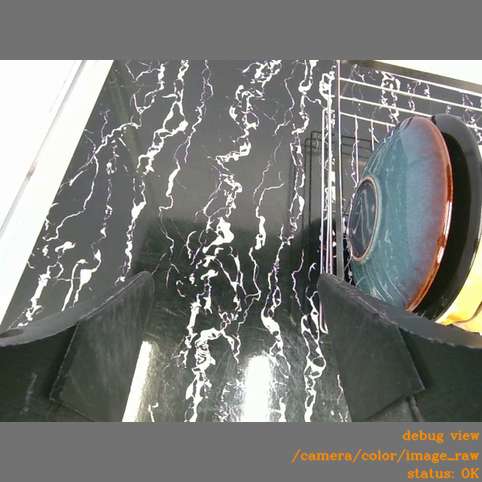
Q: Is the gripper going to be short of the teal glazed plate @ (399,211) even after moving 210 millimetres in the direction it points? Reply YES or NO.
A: NO.
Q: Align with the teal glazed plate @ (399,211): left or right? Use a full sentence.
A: To center on the teal glazed plate @ (399,211), the arm must translate right.
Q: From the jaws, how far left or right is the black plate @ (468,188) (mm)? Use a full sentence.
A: The left-right offset of the black plate @ (468,188) with respect to the end effector is 173 millimetres to the right.
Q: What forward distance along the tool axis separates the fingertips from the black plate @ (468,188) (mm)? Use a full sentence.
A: The gripper's remaining advance to be level with the black plate @ (468,188) is 94 millimetres.
